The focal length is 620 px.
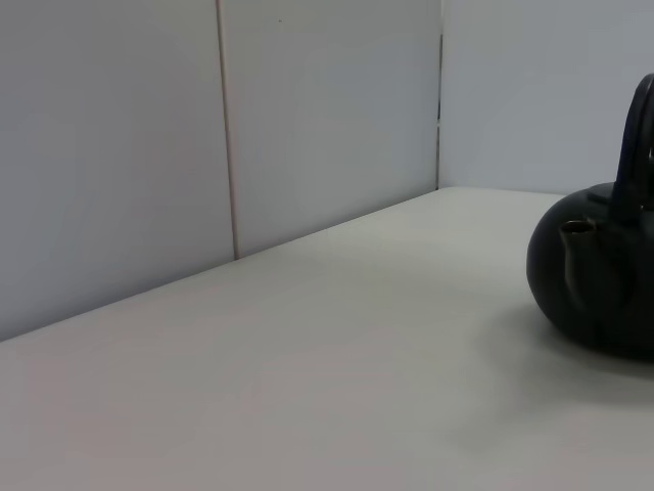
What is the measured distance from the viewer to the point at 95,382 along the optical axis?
0.355 metres

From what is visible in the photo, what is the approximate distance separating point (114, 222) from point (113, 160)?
46 millimetres

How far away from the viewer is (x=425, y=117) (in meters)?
0.828

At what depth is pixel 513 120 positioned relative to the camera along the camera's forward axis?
807 millimetres

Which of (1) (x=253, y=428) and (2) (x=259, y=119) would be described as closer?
(1) (x=253, y=428)

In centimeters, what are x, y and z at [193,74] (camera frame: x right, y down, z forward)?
(-10.2, -14.1, 50.7)

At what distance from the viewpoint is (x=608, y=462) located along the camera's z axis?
265 millimetres

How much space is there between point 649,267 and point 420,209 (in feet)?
1.451

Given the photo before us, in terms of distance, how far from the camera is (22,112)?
0.404 metres

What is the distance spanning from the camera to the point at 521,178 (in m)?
0.822

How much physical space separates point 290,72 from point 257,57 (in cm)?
4.9

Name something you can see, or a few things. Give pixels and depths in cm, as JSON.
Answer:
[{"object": "pale panelled wall", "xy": [205, 134], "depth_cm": 52.6}]

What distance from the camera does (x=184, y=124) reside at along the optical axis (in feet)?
1.664

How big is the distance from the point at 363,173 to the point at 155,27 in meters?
0.318

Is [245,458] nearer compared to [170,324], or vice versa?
[245,458]

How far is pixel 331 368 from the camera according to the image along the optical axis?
1.172 feet

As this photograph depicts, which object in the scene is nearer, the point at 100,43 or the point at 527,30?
the point at 100,43

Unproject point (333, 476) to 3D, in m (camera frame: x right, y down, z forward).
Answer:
(0.006, 0.096, 0.263)
